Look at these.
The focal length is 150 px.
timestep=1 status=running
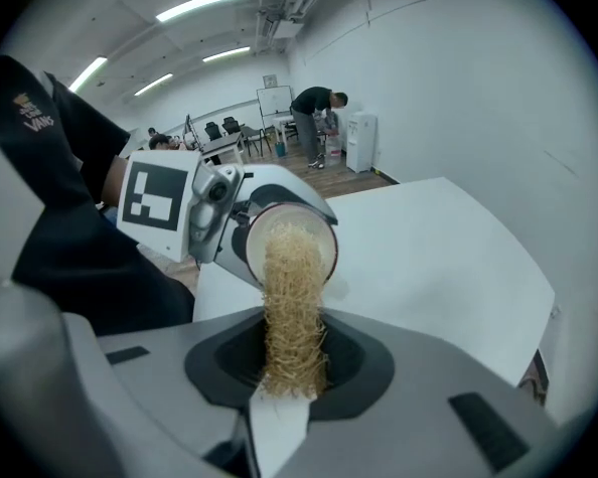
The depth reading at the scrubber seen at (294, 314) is 8 centimeters.
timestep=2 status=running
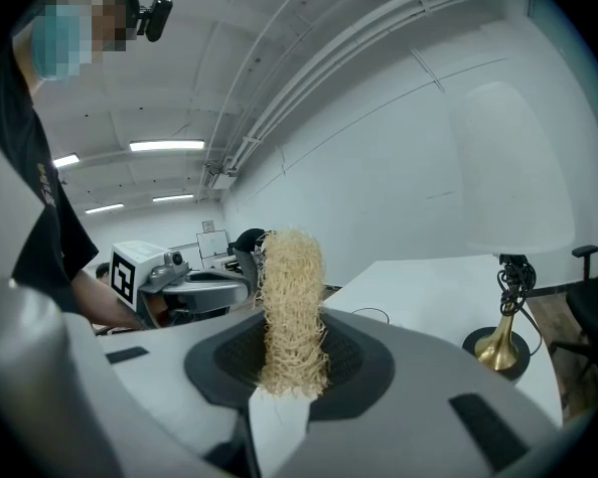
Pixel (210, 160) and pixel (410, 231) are 426 centimeters apart.
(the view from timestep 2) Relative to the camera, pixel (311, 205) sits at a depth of 223 centimeters.
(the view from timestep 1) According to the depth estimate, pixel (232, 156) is 344 centimeters from the camera.
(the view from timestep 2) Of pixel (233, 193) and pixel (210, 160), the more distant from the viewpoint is pixel (233, 193).
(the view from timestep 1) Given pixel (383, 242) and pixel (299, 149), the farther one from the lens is pixel (299, 149).
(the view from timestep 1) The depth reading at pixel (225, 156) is 358 centimeters.
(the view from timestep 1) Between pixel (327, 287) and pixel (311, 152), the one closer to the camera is pixel (327, 287).
